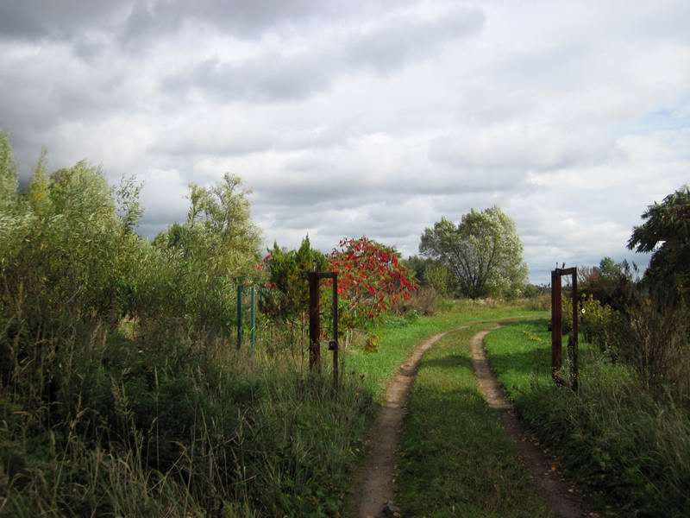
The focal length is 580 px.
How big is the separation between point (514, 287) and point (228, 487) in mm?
45832

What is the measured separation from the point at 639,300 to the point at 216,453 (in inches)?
251

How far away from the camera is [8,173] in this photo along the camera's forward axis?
1536cm

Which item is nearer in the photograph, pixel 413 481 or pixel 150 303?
pixel 413 481

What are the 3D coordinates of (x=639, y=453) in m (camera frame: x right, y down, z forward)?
(3.05, 2.02, 6.00)

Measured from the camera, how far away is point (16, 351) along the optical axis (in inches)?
213

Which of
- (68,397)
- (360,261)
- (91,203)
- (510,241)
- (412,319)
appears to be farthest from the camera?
(510,241)

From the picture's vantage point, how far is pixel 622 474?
5.83 metres

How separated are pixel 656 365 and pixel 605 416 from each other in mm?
1009

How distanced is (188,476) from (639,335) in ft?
19.3

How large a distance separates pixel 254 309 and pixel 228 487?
6321 millimetres

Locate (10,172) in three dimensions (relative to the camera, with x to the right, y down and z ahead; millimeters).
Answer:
(-9086, -2356, 15719)

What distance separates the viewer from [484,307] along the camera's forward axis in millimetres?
36250

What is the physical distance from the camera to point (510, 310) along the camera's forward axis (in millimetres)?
34500

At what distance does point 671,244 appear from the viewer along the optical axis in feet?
39.0

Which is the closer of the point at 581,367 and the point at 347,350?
the point at 581,367

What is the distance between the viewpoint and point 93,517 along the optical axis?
13.5 feet

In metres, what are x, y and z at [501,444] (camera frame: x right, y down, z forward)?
(2.00, 2.36, 7.37)

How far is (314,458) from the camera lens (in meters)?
6.32

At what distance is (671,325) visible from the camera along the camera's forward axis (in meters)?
7.65

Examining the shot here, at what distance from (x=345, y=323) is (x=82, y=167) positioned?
986 cm

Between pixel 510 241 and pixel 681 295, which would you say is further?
pixel 510 241

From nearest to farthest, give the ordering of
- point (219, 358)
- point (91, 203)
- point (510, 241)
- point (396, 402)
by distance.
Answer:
point (219, 358) < point (396, 402) < point (91, 203) < point (510, 241)
